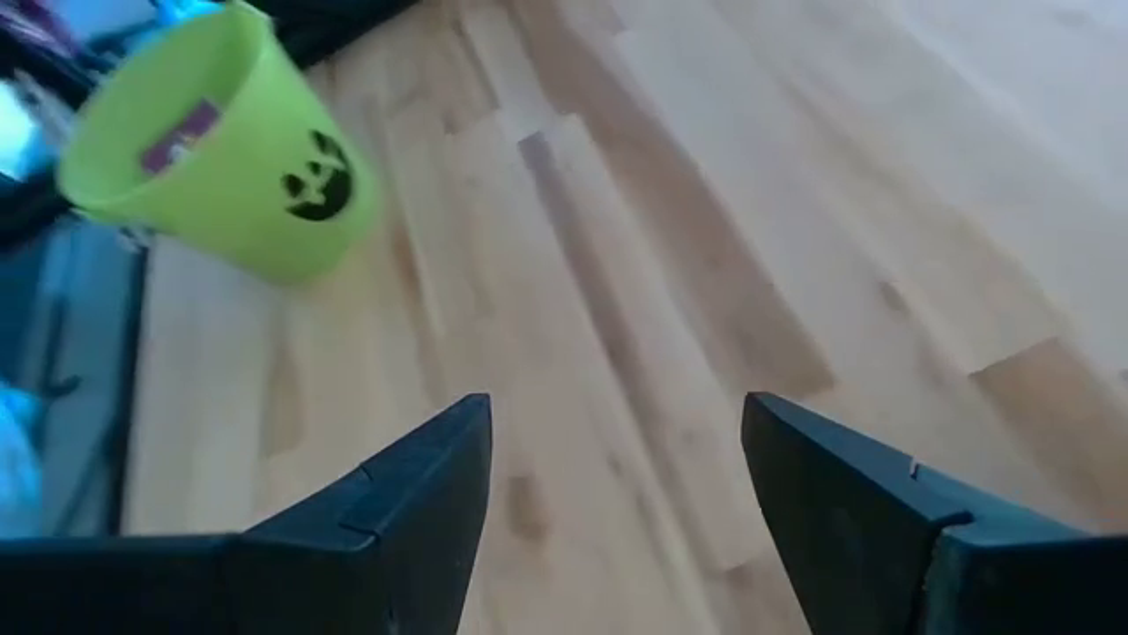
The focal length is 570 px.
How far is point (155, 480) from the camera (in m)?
0.354
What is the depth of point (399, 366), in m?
0.329
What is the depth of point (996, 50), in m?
0.285
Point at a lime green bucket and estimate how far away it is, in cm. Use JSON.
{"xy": [259, 194], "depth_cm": 32.2}
